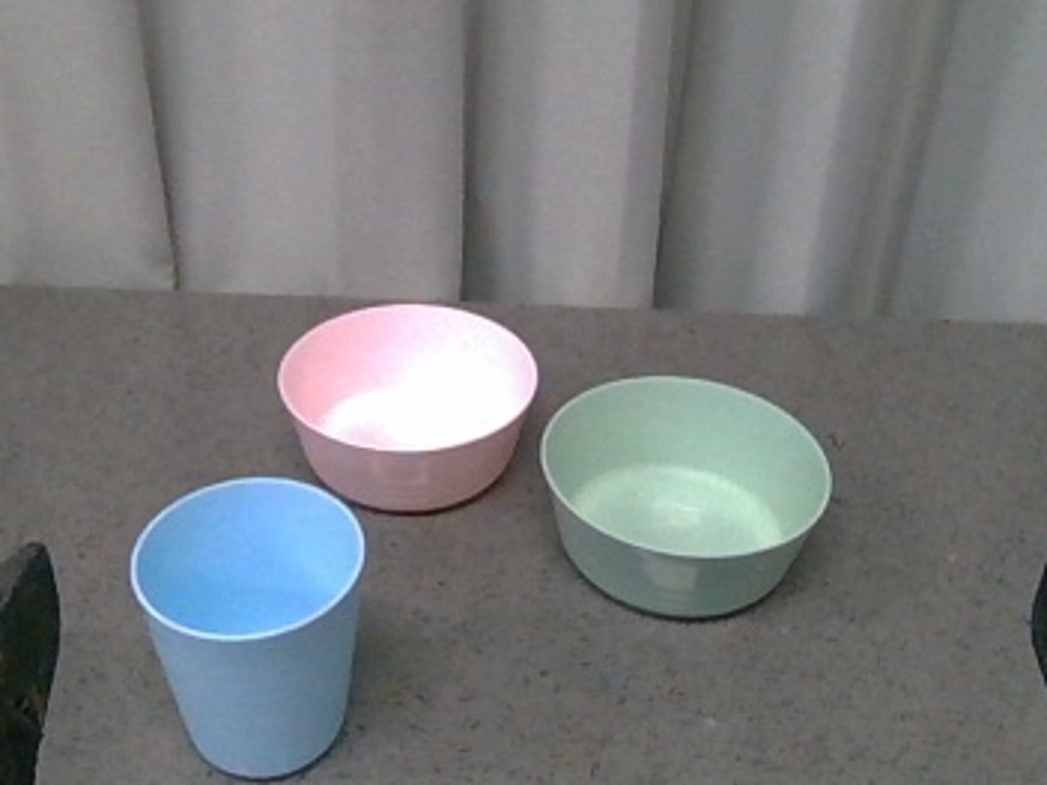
Is the green bowl at [693, 488] more than 50 mm wide?
=> yes
Right or left: which way would the green bowl at [693, 488] need to move to be horizontally centred in the frame?
=> left
